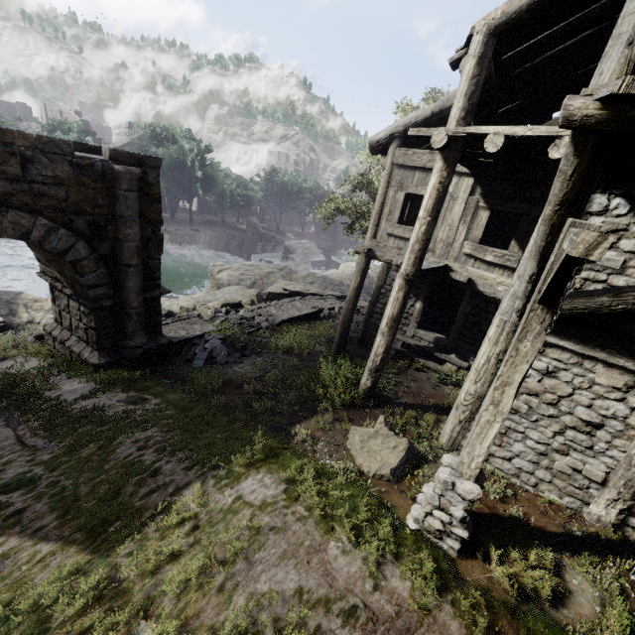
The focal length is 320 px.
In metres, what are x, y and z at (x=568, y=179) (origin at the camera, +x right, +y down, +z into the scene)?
(2.97, -1.64, 3.76)

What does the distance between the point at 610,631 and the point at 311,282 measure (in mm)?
21820

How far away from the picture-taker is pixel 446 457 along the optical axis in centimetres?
487

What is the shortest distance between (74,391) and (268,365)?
5.10 m

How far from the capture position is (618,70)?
3059 mm

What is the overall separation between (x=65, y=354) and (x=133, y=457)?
609 cm

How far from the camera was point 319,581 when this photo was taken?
13.0ft

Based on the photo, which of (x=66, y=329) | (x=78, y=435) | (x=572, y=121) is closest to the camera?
(x=572, y=121)

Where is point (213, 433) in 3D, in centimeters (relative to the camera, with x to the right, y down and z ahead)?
(-211, 235, 645)

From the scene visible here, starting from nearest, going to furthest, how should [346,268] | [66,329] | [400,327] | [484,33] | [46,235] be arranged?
[484,33], [46,235], [66,329], [400,327], [346,268]

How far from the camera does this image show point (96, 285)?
8.17m

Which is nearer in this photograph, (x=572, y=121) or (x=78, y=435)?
(x=572, y=121)

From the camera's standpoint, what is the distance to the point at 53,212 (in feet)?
23.0

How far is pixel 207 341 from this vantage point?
11.5 meters

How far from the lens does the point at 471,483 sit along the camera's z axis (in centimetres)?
446

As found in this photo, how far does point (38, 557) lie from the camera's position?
392cm

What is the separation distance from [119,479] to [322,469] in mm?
3390

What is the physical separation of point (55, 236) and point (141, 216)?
6.85 feet

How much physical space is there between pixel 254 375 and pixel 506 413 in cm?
714

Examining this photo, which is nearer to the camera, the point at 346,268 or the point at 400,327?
the point at 400,327

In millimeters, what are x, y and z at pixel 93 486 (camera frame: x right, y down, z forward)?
(-3510, 2654, 4980)

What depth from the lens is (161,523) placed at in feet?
14.5
